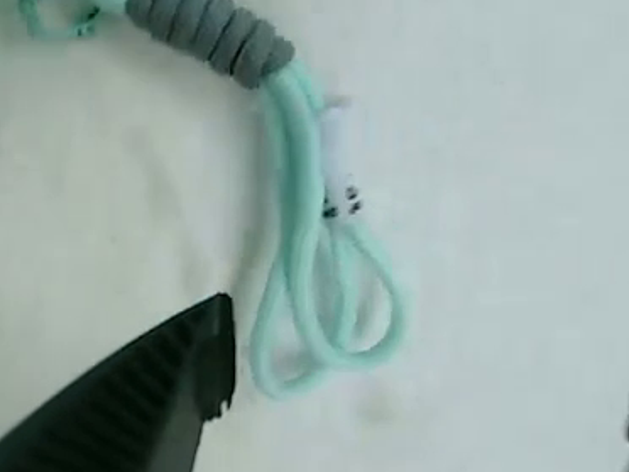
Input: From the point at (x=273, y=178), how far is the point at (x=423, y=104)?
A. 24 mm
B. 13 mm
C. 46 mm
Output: C.
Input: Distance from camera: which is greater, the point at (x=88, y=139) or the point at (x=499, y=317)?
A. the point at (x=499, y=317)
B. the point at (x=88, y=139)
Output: A.
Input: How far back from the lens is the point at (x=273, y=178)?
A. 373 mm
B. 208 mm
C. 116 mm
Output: B.
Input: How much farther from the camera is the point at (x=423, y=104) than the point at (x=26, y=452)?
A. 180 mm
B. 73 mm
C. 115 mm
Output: C.
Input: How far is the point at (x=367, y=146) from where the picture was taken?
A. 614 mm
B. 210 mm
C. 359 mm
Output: B.
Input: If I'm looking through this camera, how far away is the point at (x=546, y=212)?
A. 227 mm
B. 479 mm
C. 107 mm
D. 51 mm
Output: A.
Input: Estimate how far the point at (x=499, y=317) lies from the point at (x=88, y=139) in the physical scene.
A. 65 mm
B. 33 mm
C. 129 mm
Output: C.
